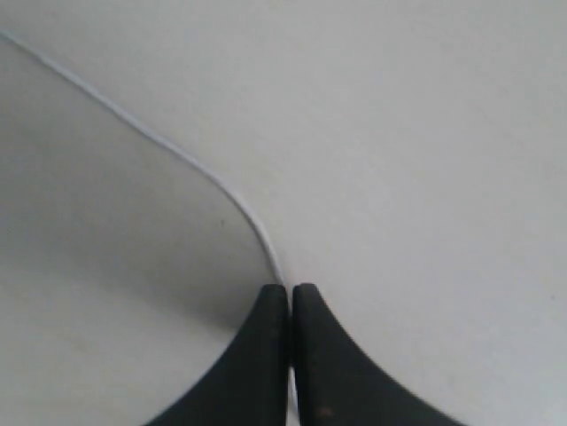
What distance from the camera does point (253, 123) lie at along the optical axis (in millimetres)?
138

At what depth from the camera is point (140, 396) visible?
133mm

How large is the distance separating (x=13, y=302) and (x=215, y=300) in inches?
2.31

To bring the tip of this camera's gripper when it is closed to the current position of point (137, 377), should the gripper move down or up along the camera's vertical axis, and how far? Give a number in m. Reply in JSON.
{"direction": "down", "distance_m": 0.021}

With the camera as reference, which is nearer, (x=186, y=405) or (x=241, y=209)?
(x=186, y=405)

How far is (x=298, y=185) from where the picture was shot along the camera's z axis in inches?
5.50

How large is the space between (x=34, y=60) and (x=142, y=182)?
0.156 feet

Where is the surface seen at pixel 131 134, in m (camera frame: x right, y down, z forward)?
(-0.046, -0.019, 0.134)

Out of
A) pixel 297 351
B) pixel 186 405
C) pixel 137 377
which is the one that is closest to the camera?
pixel 186 405

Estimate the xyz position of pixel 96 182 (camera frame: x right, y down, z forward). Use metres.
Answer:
(-0.056, -0.004, 0.132)

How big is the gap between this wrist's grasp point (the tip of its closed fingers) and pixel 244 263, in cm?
2.5

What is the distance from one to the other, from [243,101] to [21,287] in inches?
3.40

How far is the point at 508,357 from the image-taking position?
0.146 meters

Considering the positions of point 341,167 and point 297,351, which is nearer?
point 297,351

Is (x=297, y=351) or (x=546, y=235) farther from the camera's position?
(x=546, y=235)

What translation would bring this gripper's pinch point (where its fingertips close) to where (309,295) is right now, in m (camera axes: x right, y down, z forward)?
(0.005, -0.009, -0.013)

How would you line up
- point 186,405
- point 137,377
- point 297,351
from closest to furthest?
1. point 186,405
2. point 297,351
3. point 137,377

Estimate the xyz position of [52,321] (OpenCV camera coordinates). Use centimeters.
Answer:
(-6.8, 3.7, 13.1)

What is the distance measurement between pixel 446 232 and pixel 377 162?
0.109ft

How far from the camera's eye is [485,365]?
0.476 feet

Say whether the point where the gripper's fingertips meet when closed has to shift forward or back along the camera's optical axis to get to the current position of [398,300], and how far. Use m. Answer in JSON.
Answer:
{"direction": "forward", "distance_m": 0.023}

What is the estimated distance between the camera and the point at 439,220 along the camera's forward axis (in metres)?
0.147

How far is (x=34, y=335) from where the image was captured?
0.130m

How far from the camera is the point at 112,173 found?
0.132m

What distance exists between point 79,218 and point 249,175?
5.2cm

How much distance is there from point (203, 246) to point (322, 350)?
6.3 cm

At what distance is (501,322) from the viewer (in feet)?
0.481
